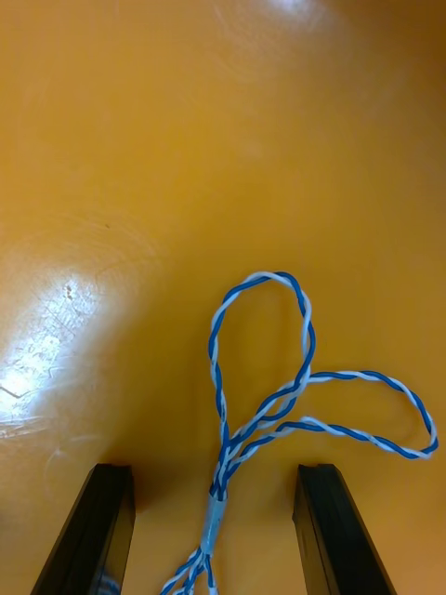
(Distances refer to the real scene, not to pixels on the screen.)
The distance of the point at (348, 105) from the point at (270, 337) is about 5.3 cm.
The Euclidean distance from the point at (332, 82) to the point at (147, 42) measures 3.8 cm.
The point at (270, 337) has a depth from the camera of 8.9 cm.
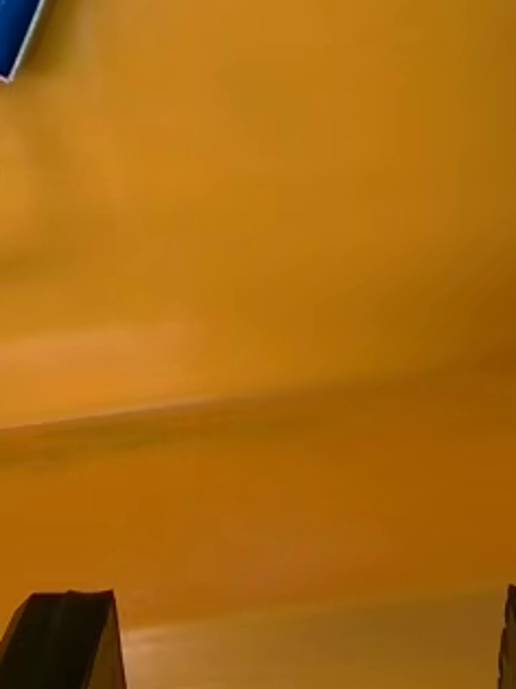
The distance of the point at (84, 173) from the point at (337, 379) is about 7.7 cm.
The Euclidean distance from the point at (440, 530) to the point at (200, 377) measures 7.1 cm.
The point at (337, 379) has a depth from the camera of 21.3 cm.
